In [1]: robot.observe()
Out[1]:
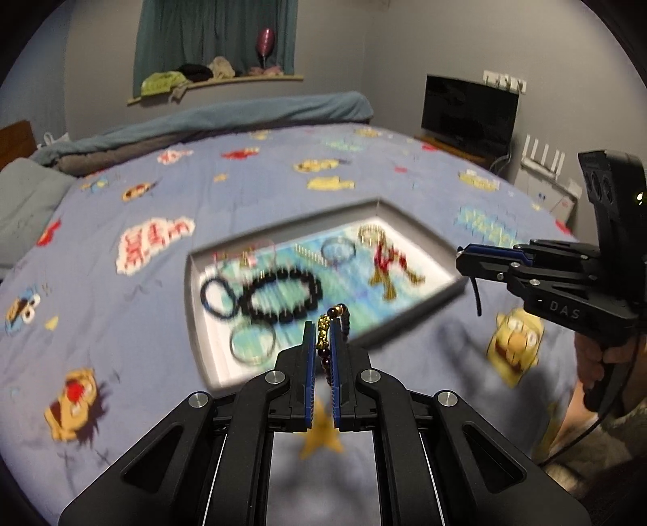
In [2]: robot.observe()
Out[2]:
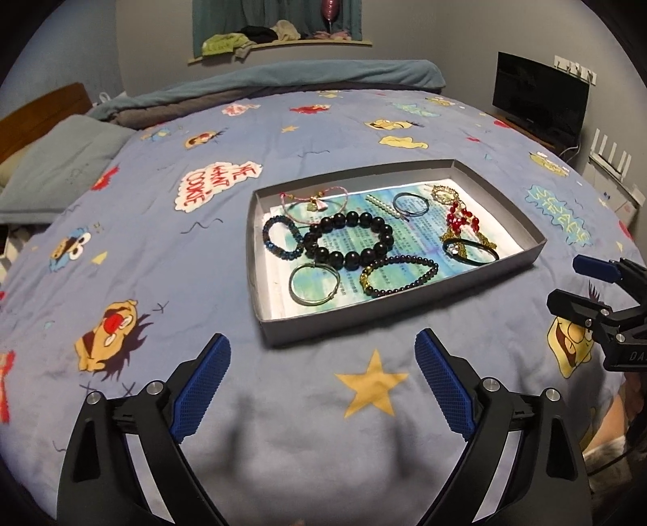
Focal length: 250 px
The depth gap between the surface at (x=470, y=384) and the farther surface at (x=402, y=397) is 84mm.
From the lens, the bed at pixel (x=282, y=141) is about 471mm away.
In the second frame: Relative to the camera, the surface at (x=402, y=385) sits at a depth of 159mm.
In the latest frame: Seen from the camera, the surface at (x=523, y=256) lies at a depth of 185mm.
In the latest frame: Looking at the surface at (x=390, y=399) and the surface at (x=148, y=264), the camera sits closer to the surface at (x=390, y=399).
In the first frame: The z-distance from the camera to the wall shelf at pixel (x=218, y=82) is 1557mm.
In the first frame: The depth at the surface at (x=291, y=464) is 140mm.
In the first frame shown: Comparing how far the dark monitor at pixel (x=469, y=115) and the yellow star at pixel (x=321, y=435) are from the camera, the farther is the dark monitor.
